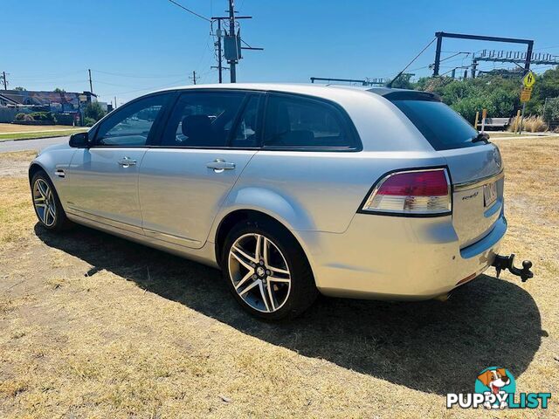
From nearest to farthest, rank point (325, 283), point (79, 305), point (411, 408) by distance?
point (411, 408) → point (325, 283) → point (79, 305)

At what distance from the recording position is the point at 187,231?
125 inches

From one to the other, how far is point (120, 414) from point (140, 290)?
56.9 inches

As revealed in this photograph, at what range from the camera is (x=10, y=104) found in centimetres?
6919

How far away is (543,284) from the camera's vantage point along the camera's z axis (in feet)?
11.3

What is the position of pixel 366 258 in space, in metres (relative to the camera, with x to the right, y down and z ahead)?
(0.51, 0.29, 2.32)

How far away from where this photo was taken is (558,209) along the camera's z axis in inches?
232

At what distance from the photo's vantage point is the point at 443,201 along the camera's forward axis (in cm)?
218

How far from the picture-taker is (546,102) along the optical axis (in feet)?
84.6

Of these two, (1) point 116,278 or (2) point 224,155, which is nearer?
(2) point 224,155

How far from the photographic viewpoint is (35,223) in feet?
17.2

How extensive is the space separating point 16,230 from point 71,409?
371cm

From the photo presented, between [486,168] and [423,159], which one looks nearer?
[423,159]

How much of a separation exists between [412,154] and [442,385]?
4.35 feet

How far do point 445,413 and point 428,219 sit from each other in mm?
1014

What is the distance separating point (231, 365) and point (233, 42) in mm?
29143

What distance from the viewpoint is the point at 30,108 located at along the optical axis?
223ft

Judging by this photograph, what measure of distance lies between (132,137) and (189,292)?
1553mm

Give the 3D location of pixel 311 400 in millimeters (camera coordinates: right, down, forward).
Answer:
(173, 1034, 2129)

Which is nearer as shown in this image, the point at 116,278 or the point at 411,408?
the point at 411,408

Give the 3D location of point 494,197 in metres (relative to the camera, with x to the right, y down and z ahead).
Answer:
(1.52, -0.08, 2.77)

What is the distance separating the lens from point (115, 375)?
231cm

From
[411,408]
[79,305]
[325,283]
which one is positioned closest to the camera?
[411,408]
